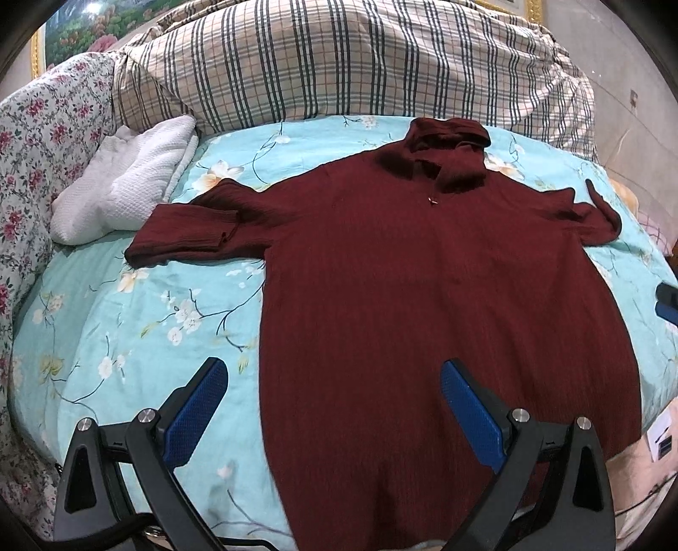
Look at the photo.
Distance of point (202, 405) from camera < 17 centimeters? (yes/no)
Yes
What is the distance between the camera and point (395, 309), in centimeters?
About 23.0 centimeters.
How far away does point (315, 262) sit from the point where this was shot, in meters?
The depth is 0.266 meters.
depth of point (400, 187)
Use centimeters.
It's 38.2 centimeters away.
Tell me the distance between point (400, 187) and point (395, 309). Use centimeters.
Around 23.7 centimeters, point to point.
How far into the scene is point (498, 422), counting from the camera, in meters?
0.061 meters, roughly.
